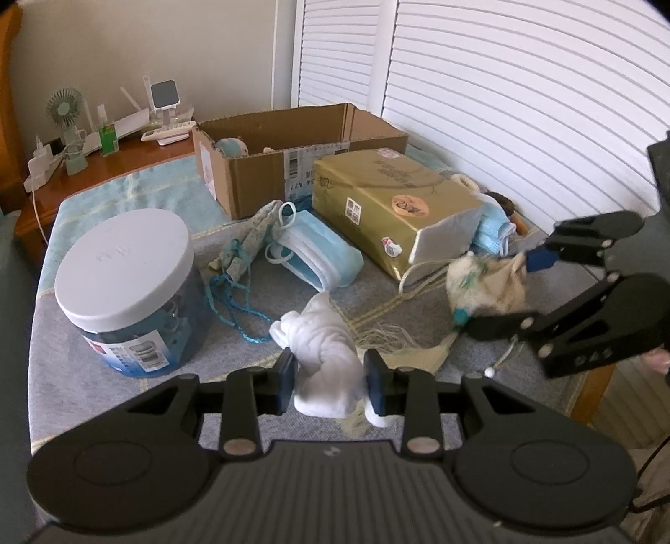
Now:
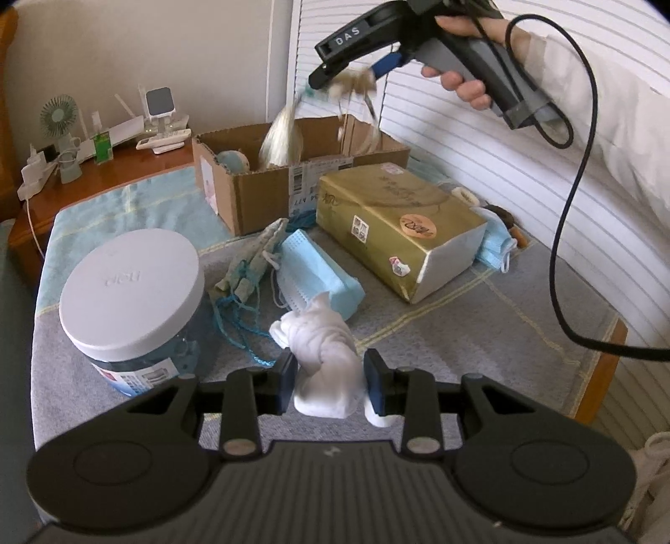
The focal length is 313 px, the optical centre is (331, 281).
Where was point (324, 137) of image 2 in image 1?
[323, 125]
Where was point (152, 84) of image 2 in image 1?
[157, 77]
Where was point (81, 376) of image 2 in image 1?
[75, 353]
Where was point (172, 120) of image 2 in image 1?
[177, 112]
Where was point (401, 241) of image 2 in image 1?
[392, 221]
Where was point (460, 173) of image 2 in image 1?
[461, 161]
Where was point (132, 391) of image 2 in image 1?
[121, 365]
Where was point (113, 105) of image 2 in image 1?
[118, 98]
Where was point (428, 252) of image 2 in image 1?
[419, 231]
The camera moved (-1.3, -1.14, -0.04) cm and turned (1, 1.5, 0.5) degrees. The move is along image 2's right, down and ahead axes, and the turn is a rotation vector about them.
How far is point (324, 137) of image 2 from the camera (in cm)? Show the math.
Match in image 1: (323, 125)
Lens distortion: too large to triangulate
Depth ≈ 41.8 cm
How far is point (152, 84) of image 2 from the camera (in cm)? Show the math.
Match in image 1: (157, 77)
Lens distortion: too large to triangulate
Depth ≈ 65.0 cm
